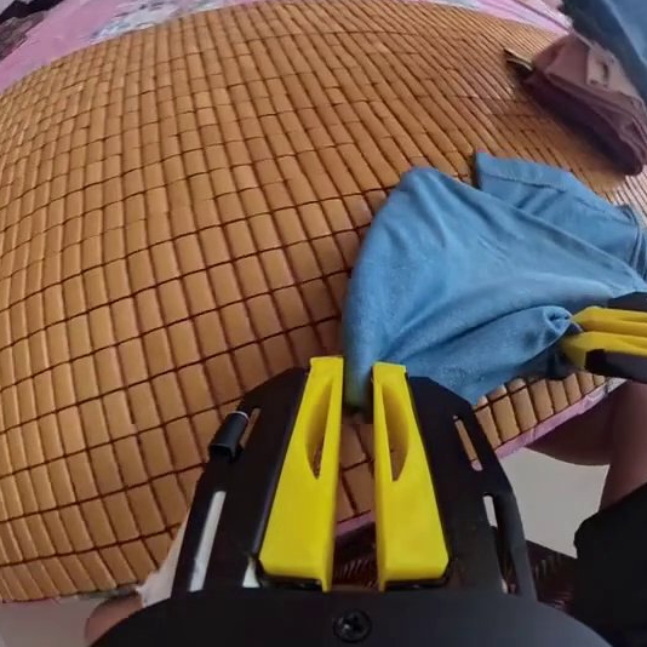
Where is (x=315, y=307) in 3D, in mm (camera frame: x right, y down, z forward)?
(-7, -15, 313)

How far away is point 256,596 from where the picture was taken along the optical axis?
4.6cm

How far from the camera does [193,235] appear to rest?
0.329 meters

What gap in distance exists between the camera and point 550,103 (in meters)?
0.463

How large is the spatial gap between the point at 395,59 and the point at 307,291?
0.465 meters

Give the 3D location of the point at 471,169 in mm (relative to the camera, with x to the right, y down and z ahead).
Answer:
(185, -204, 392)

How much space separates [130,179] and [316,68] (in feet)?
1.045

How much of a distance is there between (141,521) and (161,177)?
354mm

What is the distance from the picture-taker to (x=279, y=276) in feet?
1.054

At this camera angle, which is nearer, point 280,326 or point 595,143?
point 280,326

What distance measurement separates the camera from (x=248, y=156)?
14.87 inches

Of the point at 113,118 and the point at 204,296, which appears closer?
the point at 204,296

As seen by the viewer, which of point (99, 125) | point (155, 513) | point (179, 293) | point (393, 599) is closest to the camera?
point (393, 599)

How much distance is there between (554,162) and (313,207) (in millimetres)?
393

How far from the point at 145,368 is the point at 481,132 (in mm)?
518

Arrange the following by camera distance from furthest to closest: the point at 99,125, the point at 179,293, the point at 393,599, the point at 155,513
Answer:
the point at 99,125 > the point at 179,293 > the point at 155,513 > the point at 393,599

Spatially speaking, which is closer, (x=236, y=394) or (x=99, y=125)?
(x=236, y=394)

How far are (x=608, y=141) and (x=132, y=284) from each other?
29.14 inches

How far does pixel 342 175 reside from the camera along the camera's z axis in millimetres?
373

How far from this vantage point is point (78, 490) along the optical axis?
0.787ft

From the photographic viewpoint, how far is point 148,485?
0.820 ft

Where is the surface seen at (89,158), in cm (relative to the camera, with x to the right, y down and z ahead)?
(-30.9, -21.9, 36.5)

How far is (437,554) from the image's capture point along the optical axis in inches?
2.19
